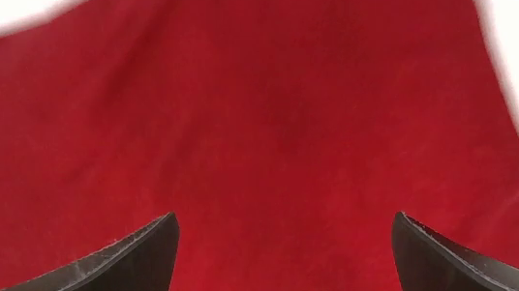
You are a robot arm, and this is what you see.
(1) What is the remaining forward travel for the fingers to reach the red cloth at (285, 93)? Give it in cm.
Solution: Approximately 12.3 cm
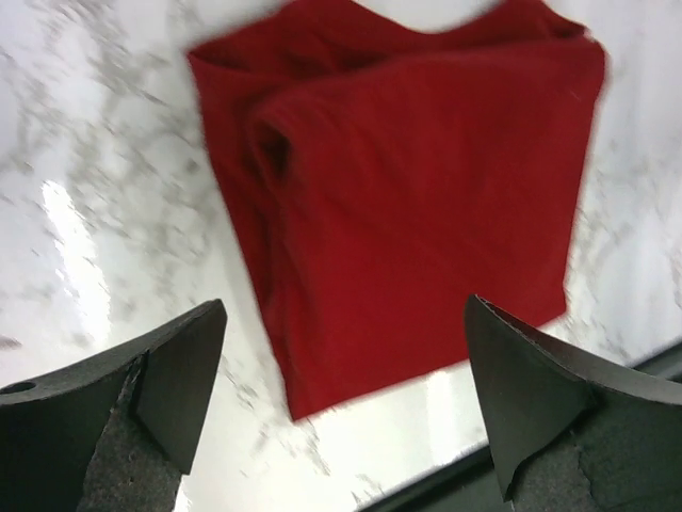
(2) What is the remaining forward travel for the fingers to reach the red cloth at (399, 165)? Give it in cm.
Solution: Approximately 10.9 cm
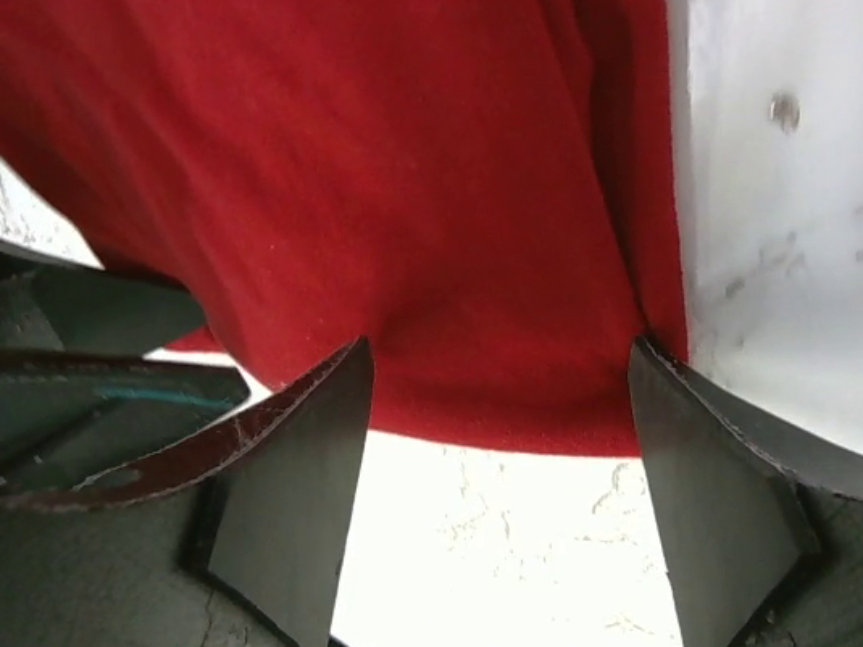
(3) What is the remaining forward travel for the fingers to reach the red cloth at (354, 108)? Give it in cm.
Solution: Approximately 4.7 cm
